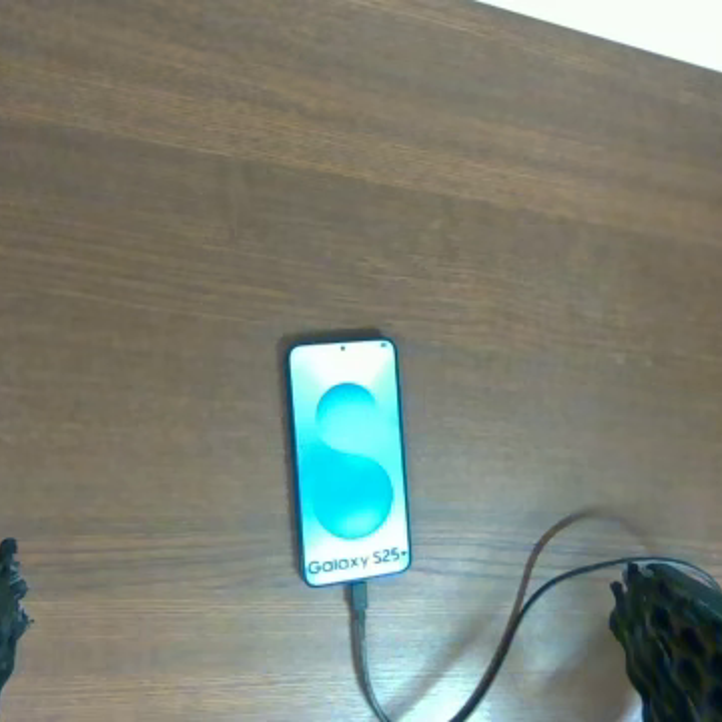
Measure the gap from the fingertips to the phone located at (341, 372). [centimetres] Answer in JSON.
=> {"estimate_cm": 33.4}
